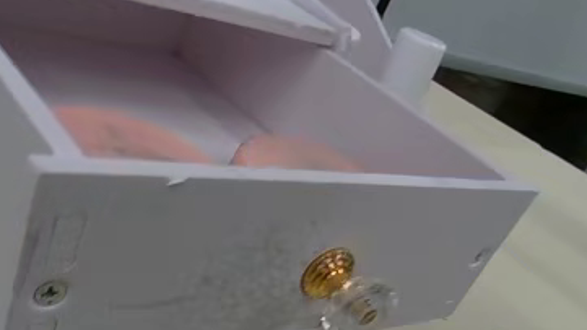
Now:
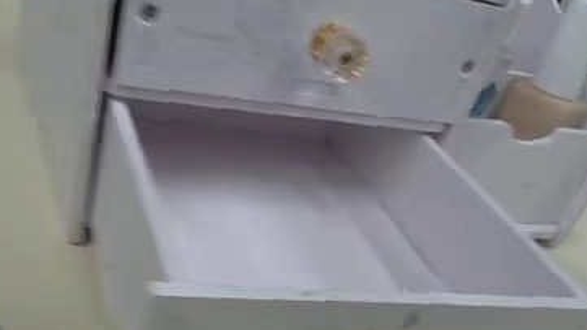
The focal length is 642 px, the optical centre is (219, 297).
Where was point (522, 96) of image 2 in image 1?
hidden
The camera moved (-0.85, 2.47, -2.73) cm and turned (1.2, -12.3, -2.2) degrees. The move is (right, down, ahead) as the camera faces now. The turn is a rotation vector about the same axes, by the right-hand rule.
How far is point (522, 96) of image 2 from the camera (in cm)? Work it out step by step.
Match in image 1: hidden, so can't triangulate
Depth ≈ 33.5 cm
